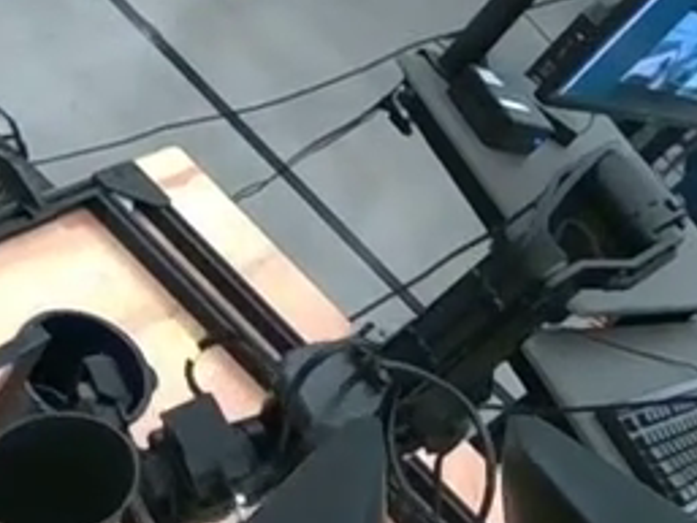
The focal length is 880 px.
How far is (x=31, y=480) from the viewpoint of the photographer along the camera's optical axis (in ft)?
1.631

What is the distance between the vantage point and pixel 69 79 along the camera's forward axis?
8.047ft

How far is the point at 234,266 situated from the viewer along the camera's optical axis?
915mm

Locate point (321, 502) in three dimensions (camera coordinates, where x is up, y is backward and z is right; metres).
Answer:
(-0.022, -0.079, -0.002)

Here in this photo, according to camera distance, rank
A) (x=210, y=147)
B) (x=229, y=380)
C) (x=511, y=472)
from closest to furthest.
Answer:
(x=511, y=472)
(x=229, y=380)
(x=210, y=147)

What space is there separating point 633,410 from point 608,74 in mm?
431

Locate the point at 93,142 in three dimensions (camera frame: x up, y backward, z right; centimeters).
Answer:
(31.0, -233.2, -66.6)

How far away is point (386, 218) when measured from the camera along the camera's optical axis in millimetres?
2901

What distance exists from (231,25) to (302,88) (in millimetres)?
333

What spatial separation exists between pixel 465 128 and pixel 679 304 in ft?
1.347

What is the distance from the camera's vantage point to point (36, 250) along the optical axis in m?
0.778

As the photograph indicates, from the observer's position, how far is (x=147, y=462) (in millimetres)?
519

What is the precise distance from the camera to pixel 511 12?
48.81 inches

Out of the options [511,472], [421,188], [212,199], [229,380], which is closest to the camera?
[511,472]

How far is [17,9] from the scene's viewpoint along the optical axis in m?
2.515

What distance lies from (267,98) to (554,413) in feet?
7.111

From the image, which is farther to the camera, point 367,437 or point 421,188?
point 421,188

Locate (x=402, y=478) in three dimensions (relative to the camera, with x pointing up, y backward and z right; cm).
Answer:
(-21.2, -84.7, 5.3)

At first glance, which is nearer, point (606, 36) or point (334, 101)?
point (606, 36)

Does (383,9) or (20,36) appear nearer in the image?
(20,36)

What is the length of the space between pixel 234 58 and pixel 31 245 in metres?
2.379

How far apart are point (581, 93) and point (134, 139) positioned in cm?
157.6

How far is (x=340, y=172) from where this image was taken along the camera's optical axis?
2935 mm
